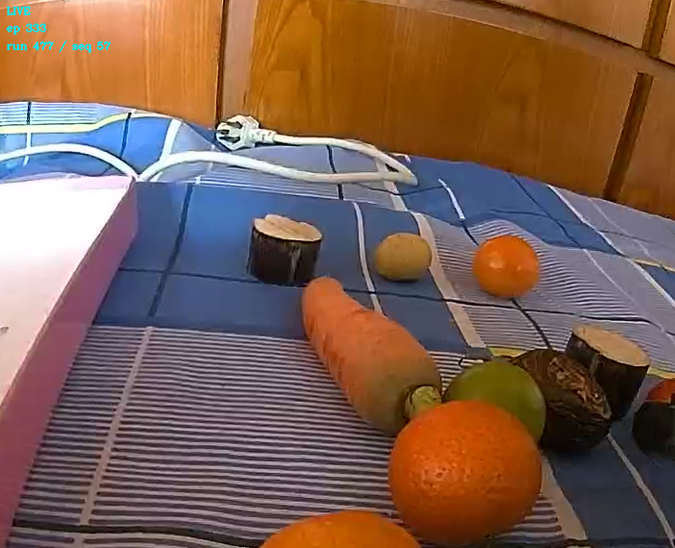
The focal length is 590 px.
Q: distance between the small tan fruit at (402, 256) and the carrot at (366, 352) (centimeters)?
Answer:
11.6
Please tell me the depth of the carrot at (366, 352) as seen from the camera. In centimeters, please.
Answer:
18.2
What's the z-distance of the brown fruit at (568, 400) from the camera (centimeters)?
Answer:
18.0
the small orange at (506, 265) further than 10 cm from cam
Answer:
yes
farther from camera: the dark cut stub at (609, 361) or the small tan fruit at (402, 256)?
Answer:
small tan fruit
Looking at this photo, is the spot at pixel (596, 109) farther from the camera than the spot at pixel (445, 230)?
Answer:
yes
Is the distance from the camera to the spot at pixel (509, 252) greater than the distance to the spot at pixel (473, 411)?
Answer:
yes
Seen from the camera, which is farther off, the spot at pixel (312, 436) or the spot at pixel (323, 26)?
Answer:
spot at pixel (323, 26)
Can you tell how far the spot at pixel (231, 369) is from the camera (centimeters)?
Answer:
20.3
